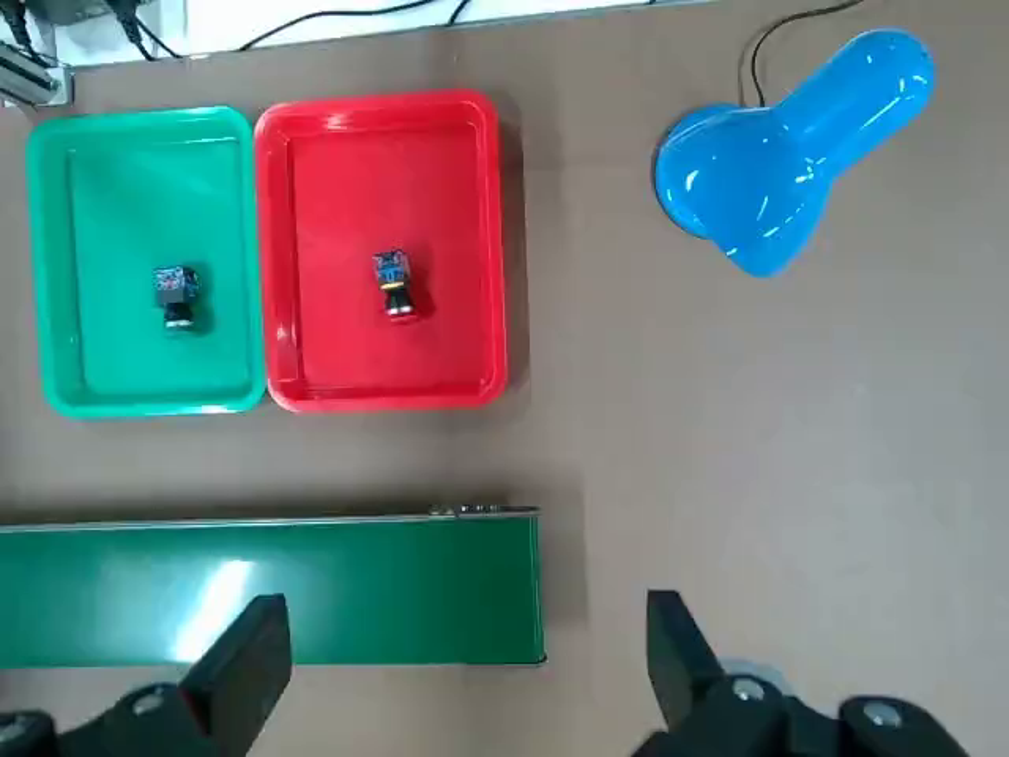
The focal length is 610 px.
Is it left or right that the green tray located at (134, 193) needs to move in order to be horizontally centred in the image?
right

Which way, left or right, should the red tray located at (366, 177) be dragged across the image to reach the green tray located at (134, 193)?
left

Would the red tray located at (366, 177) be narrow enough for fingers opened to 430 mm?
Yes.

